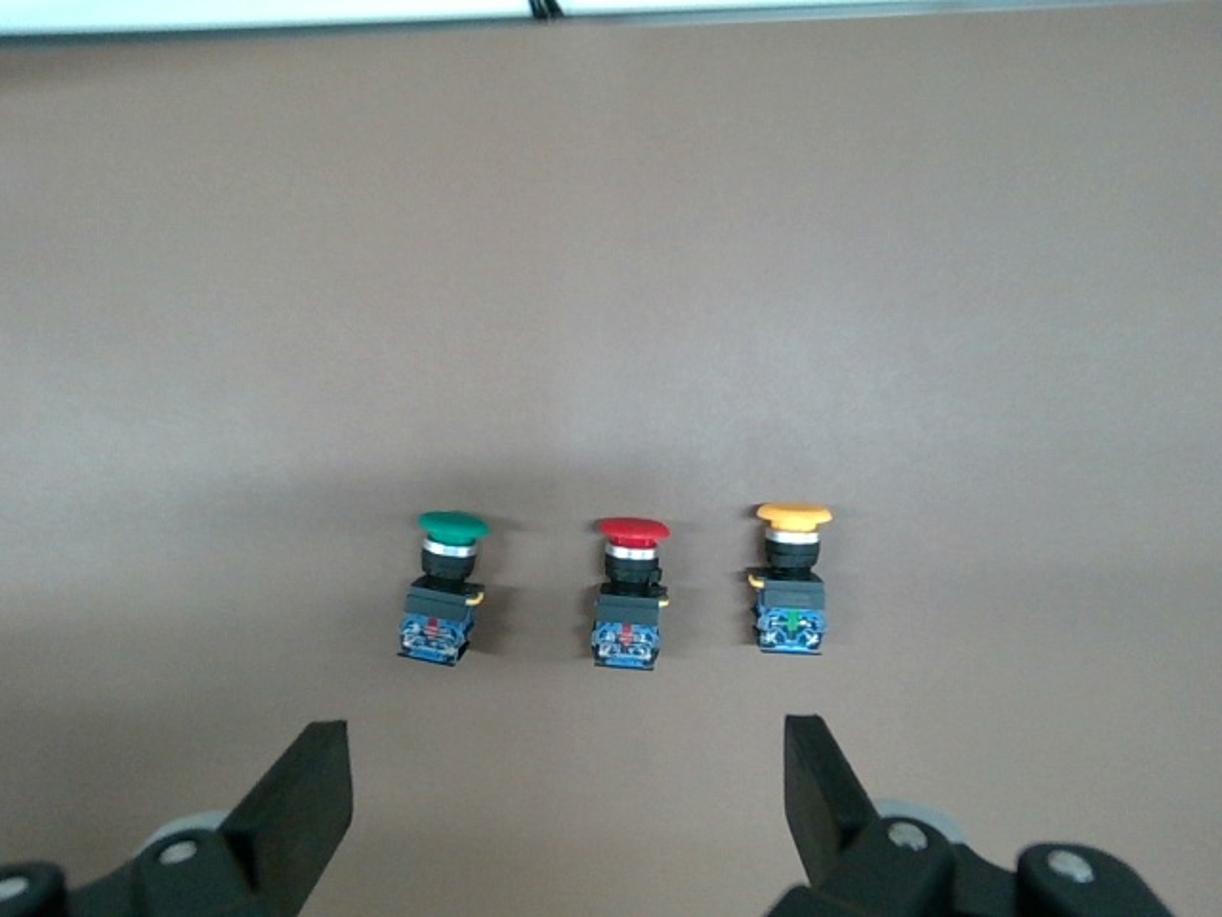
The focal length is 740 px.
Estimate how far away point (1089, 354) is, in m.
0.405
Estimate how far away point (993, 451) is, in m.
0.408
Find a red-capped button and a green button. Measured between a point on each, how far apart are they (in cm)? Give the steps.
Red-capped button: at (625, 533), depth ≈ 38.9 cm
Green button: at (455, 530), depth ≈ 39.0 cm
Offset in the image plane ≈ 9.0 cm
Depth offset = 39.0 - 38.9 = 0.1 cm
Total distance = sqrt(offset in the image plane^2 + depth offset^2) = sqrt(9.0^2 + 0.1^2) = 9.0 cm
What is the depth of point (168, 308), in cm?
42.2
